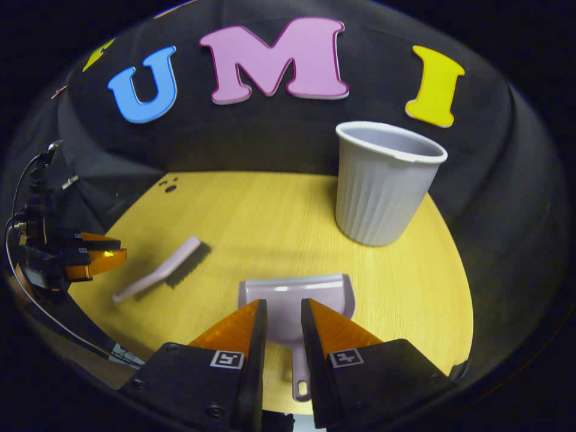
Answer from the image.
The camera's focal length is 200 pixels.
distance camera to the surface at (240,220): 47.3cm.
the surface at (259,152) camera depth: 57.4cm.
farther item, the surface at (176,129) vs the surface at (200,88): The surface at (176,129).
